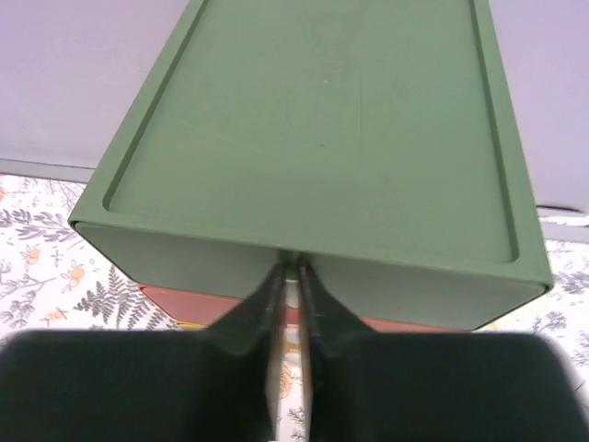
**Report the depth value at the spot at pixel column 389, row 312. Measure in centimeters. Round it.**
17 cm.

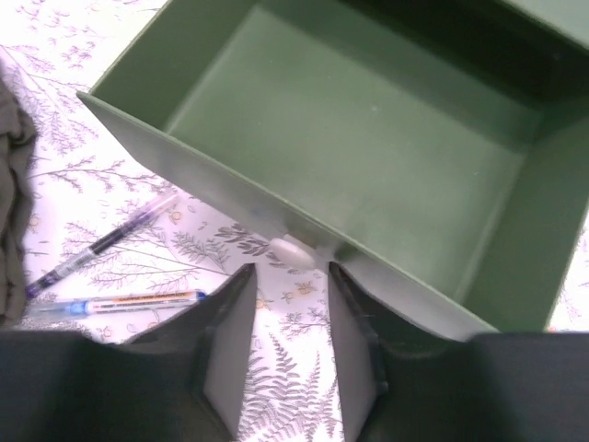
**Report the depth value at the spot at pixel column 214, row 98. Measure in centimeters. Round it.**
20 cm.

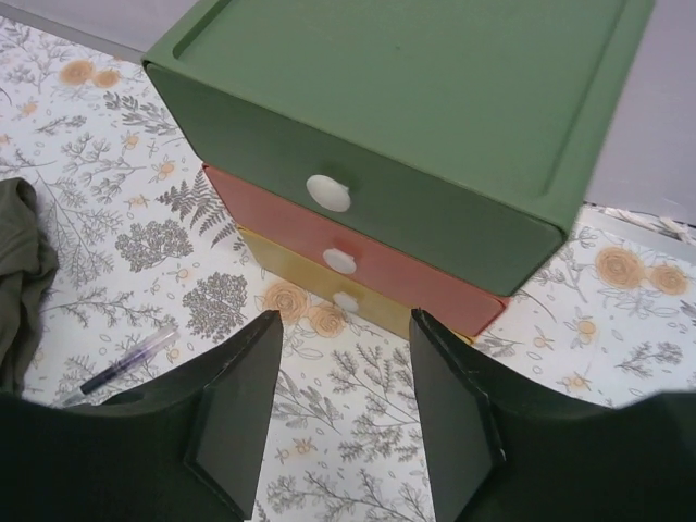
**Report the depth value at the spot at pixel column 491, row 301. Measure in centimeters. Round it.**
21 cm.

